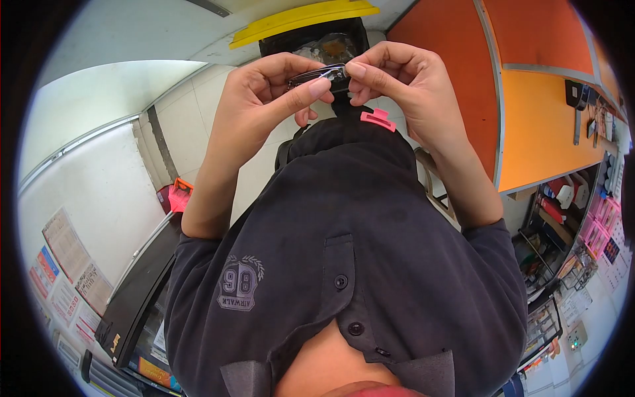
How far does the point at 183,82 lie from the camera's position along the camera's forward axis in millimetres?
960

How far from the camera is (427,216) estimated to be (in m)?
0.184

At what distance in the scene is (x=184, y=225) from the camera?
24.3 cm

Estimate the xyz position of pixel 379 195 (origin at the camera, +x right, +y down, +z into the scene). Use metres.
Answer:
(0.051, -0.004, 0.206)

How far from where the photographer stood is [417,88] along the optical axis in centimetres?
12.7

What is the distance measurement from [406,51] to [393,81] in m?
0.032

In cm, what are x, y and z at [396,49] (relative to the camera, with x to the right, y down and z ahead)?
(5.2, -11.8, 12.0)

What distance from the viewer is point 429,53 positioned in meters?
0.115

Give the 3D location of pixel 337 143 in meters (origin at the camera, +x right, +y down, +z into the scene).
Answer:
(0.012, -0.093, 0.325)

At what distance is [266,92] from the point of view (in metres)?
0.149

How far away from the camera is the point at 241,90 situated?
0.400 feet

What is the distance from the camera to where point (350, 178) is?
0.768ft

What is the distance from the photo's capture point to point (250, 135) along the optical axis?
0.435 feet
